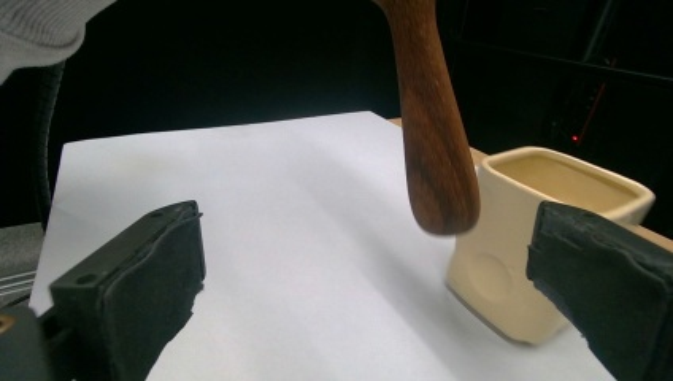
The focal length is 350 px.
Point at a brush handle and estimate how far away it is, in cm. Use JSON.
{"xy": [438, 159], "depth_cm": 15.0}
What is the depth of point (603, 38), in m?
1.71
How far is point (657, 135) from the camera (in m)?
1.33
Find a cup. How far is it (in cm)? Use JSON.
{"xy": [529, 175], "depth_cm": 26.0}
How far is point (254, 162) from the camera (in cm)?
45.0
